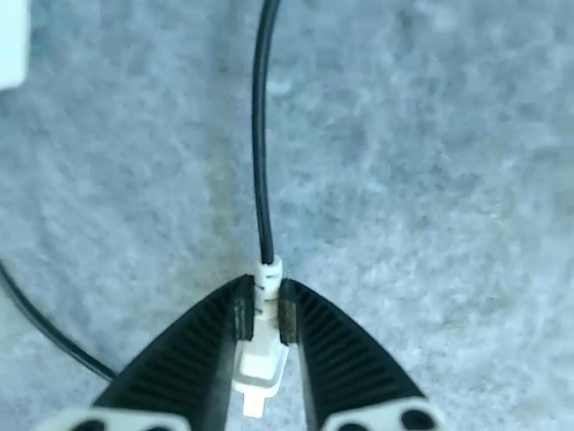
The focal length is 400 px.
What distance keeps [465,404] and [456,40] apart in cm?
13.3

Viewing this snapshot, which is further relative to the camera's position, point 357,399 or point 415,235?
point 415,235

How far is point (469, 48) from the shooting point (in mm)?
96

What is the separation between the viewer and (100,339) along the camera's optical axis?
0.151 m

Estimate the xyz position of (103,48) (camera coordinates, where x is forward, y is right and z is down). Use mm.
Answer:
(102, -49, -42)

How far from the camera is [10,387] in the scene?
169 mm

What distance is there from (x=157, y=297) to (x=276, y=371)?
0.156ft

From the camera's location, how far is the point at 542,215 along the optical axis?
0.382 ft

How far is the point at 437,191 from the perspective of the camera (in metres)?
0.115

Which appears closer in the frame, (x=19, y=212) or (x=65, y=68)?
(x=65, y=68)

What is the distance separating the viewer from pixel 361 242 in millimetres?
124

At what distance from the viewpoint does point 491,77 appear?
3.90 inches

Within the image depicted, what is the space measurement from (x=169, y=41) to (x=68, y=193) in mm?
56

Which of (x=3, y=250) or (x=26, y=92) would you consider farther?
(x=3, y=250)

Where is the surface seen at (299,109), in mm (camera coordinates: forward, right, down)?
(106, 0, -28)

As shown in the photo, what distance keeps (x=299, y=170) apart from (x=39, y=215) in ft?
0.270

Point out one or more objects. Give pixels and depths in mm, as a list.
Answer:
- small white plug (258, 359): 129 mm

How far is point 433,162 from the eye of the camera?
11.0 cm
